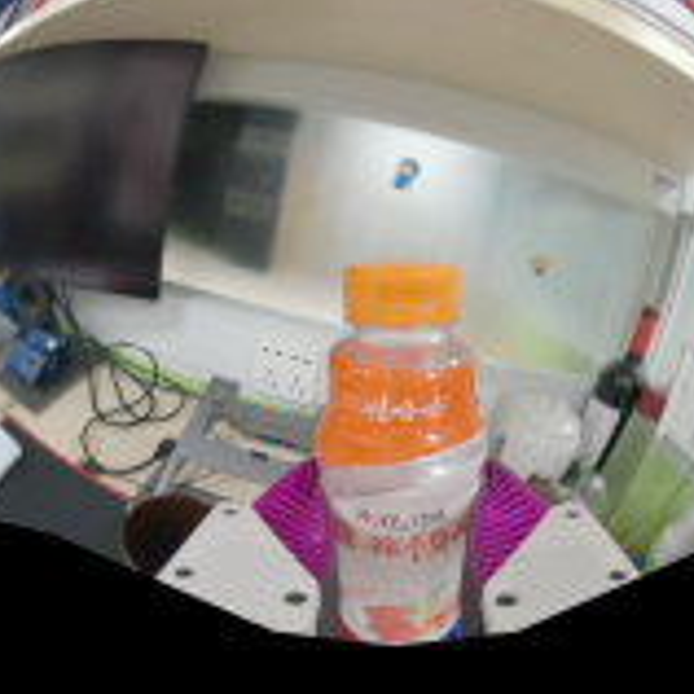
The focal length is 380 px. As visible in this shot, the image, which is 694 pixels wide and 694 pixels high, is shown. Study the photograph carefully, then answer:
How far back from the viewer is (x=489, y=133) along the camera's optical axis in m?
0.388

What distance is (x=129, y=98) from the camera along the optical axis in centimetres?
32.9

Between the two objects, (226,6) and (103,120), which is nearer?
(226,6)

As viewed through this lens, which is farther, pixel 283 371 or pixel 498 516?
pixel 283 371

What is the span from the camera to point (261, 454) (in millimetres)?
399

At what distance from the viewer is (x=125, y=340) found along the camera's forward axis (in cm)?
52.9

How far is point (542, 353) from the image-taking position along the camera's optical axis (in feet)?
1.578

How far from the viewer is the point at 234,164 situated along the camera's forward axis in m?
0.440

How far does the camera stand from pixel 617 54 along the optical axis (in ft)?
0.582

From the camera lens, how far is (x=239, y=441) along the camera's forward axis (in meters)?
0.426

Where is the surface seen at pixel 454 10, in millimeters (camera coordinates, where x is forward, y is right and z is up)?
(209, 77, 267)

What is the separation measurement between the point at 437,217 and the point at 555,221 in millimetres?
157

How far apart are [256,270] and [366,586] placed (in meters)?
0.438

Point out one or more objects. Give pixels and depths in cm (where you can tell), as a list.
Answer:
- dark monitor (72, 160)
- cluttered desk (37, 371)
- upright plastic bottle (401, 445): 9.3 cm

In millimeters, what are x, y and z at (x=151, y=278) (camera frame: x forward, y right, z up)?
(432, -248, 76)

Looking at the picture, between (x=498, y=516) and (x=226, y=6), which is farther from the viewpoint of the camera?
(x=226, y=6)

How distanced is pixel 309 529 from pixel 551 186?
474 mm

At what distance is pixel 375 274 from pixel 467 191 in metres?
0.393
